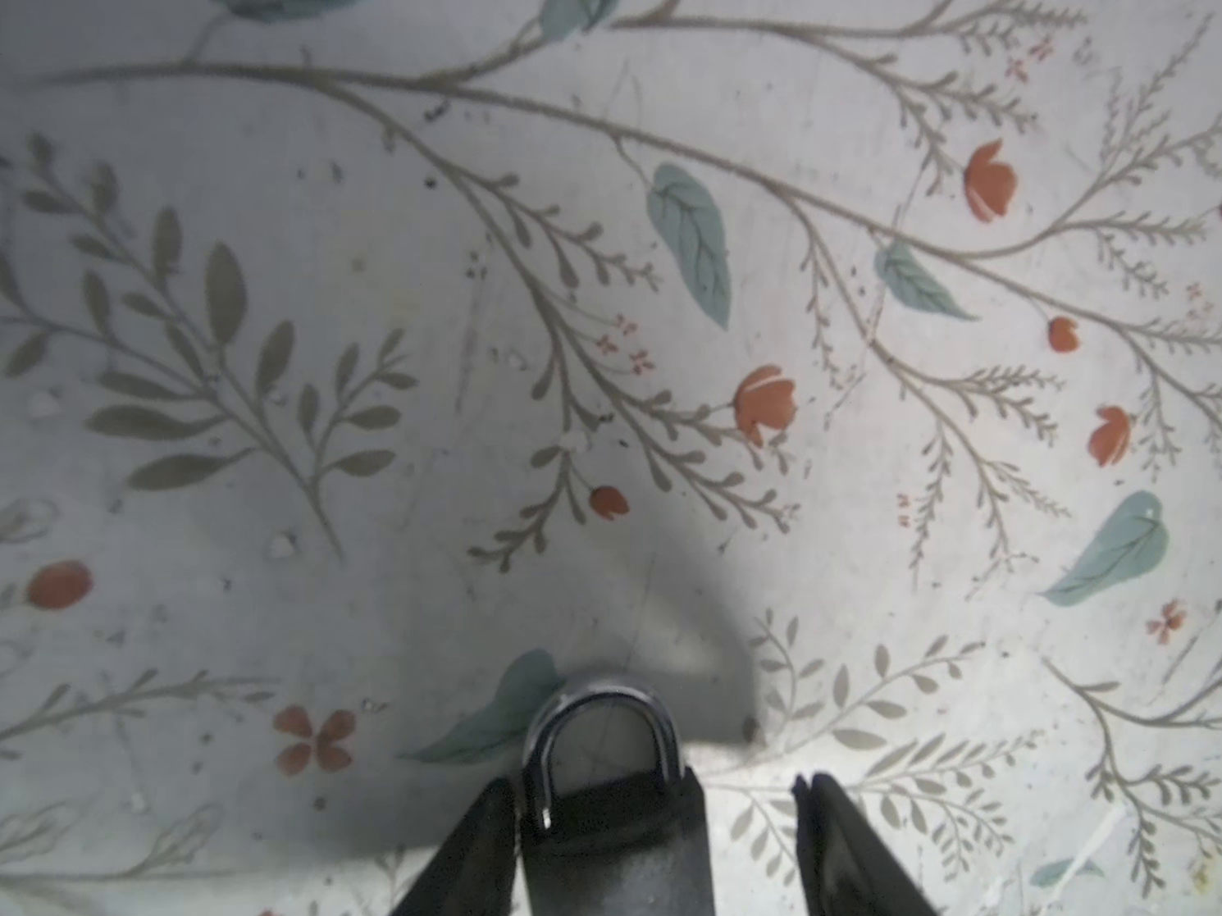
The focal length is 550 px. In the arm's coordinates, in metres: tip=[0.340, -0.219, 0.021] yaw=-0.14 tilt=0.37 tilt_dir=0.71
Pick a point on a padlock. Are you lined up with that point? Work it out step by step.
Padlock: at (615, 845)
Going straight down, the gripper lands at: (651, 812)
Gap right in the picture ≈ -0.007 m
Gap up in the picture ≈ -0.001 m
Picture right, in the arm's axes = (cos(yaw), sin(yaw)) = (cos(-0.14), sin(-0.14)) = (0.990, -0.140)
Picture up, in the arm's axes = (-sin(yaw), cos(yaw)) = (0.140, 0.990)
Move = gap right * picture right + gap up * picture up = -0.007 * (0.990, -0.140) + (-0.001) * (0.140, 0.990) = (-0.007, 0.000) m
Target = tip + move = (0.340, -0.219) + (-0.007, 0.000) = (0.333, -0.219) m
Length of the move = sqrt((-0.007)^2 + 0.000^2) = 0.007 m
Lined up (within 0.02 m)? 0.007 < 0.02, so yes
